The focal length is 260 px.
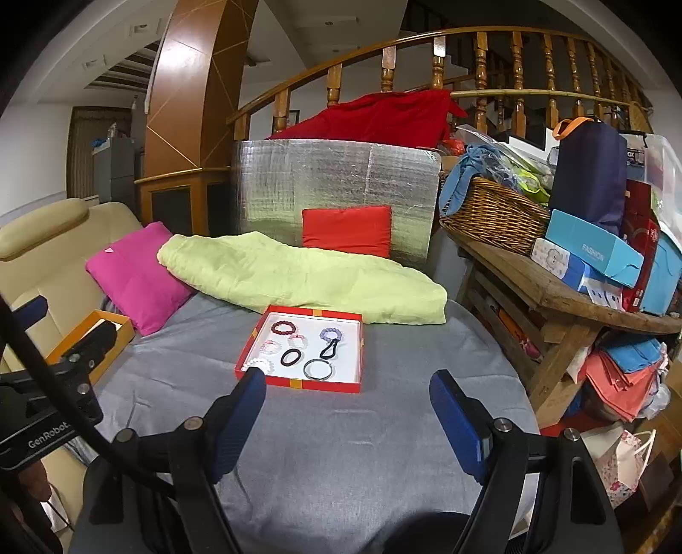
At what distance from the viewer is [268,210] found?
1218mm

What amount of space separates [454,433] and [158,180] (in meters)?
1.400

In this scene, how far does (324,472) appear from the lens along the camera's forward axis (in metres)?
0.350

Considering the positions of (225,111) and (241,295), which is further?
(225,111)

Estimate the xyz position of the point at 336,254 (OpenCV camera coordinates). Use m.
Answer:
(-0.039, -0.179, 1.019)

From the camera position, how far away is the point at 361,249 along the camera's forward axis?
3.738 ft

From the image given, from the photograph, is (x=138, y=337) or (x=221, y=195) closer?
(x=138, y=337)

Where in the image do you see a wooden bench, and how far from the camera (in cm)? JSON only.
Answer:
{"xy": [554, 294], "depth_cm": 44.6}

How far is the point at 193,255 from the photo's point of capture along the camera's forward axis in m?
0.690

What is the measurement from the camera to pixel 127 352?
0.517 m

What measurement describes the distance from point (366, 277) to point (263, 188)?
2.488ft

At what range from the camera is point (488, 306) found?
3.686 feet

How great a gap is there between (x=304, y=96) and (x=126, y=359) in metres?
4.477

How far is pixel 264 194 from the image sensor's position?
117.4 centimetres

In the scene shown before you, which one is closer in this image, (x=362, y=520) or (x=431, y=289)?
(x=362, y=520)

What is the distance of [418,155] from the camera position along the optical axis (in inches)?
39.76

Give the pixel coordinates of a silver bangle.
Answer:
(318, 369)

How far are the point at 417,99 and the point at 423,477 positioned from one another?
4.435 feet

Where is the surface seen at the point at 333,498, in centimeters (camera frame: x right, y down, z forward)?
(-1.9, 30.0, 31.2)
